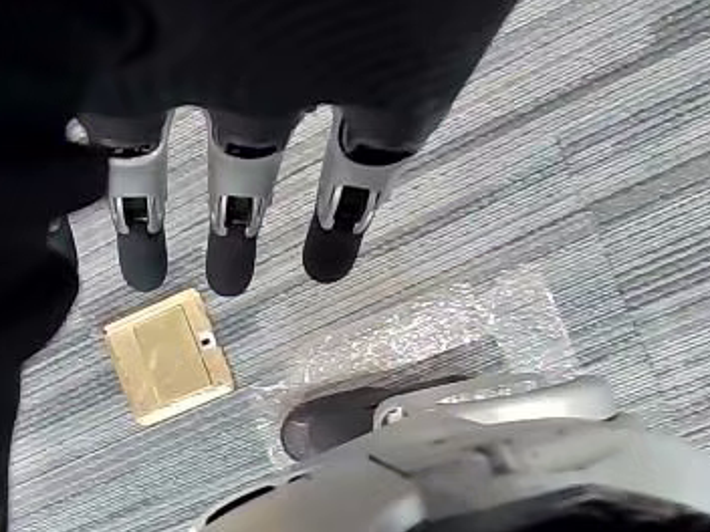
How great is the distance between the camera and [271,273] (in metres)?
0.59

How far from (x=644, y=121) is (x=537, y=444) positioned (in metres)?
0.57

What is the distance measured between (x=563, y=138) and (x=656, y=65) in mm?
93

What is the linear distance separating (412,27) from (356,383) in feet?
1.76

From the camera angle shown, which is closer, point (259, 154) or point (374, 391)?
point (259, 154)

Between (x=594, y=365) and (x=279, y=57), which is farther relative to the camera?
(x=594, y=365)

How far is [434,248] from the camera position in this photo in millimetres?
597

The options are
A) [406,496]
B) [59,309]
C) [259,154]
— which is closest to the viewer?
[59,309]

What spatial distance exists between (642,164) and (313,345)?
0.32m

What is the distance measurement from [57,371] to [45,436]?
7.0 centimetres

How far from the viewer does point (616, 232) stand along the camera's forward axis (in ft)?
1.98

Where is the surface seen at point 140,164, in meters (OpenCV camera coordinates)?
(-0.046, -0.022, 0.129)

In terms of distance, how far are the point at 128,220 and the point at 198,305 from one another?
45.1cm

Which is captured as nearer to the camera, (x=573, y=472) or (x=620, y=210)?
(x=573, y=472)

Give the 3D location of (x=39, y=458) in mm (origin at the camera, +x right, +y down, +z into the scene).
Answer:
(-324, 197, 562)

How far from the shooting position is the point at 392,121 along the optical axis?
0.10 meters

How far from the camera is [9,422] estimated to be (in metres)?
0.06

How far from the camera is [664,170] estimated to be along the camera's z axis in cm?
60.9

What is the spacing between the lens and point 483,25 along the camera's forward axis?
7.5 cm

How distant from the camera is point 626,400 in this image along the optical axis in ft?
1.95

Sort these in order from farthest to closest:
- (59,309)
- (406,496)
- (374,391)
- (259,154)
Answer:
(374,391)
(259,154)
(406,496)
(59,309)

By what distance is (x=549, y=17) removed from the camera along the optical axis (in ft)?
2.01

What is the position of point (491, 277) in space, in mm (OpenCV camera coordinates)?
(121, 13, 597)
